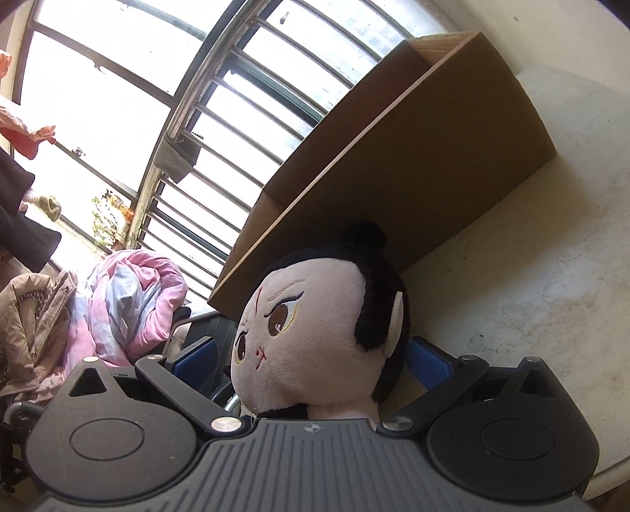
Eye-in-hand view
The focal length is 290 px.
Weighing the surface at (276, 38) against the surface at (190, 230) for camera distance, the nearer is the surface at (276, 38).
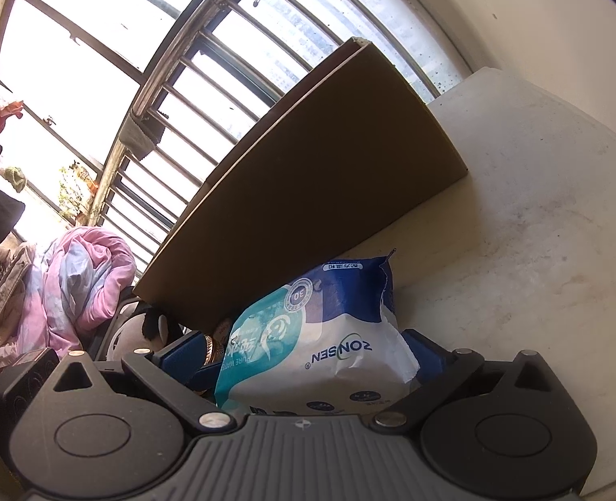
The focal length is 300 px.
Weighing the surface at (84, 295) against the surface at (146, 198) for camera distance, the nearer is the surface at (84, 295).
